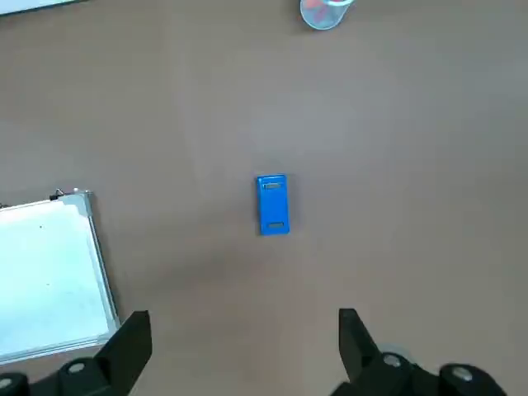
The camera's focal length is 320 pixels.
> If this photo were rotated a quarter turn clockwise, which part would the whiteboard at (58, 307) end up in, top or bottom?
top
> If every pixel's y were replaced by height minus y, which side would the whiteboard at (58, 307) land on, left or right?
left
